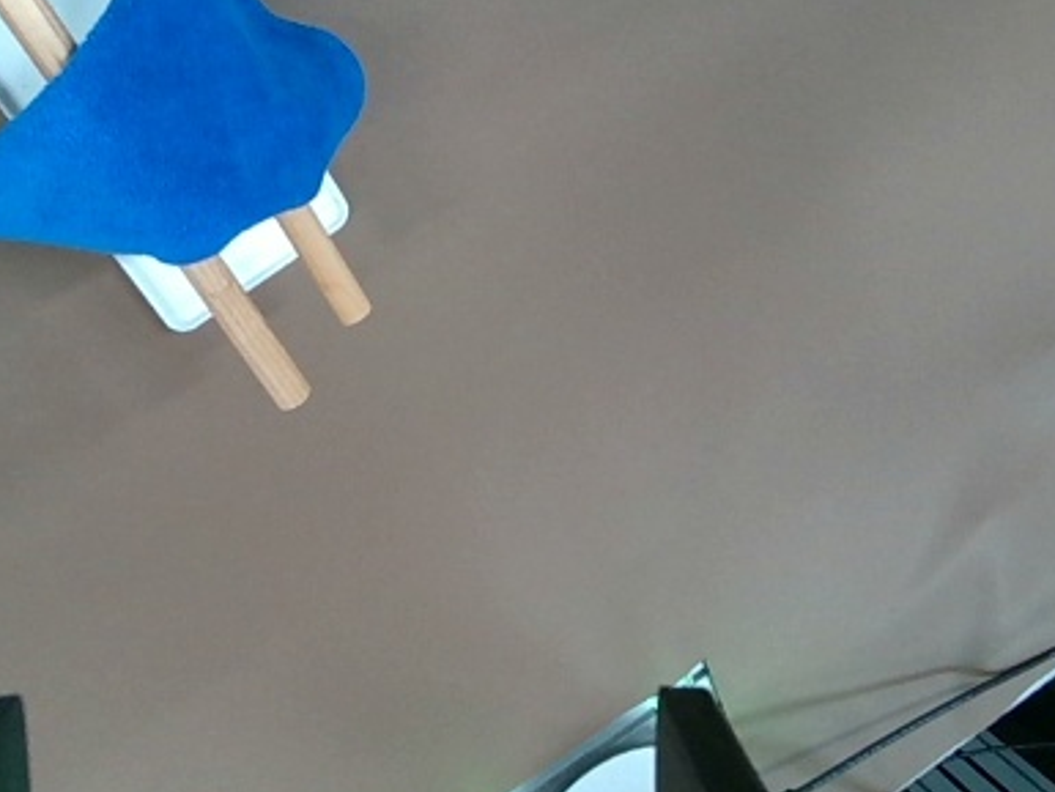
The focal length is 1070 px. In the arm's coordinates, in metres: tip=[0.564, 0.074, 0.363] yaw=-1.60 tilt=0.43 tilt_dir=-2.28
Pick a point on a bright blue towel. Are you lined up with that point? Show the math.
Bright blue towel: pixel (201, 110)
Spot straight below the gripper: (117, 186)
Gap right in the image: about 0.021 m
Gap up in the image: about 0.054 m
Image right, in the arm's axes = (cos(yaw), sin(yaw)) = (cos(-1.60), sin(-1.60)) = (-0.029, -1.000)
Image up, in the arm's axes = (-sin(yaw), cos(yaw)) = (1.000, -0.029)
Move = gap right * image right + gap up * image up = 0.021 * (-0.029, -1.000) + 0.054 * (1.000, -0.029) = (0.053, -0.023) m
New position = tip + move = (0.564, 0.074) + (0.053, -0.023) = (0.617, 0.051) m
Distance to move = sqrt(0.053^2 + (-0.023)^2) = 0.058 m
Lined up (within 0.02 m)? 0.058 >= 0.02, so no
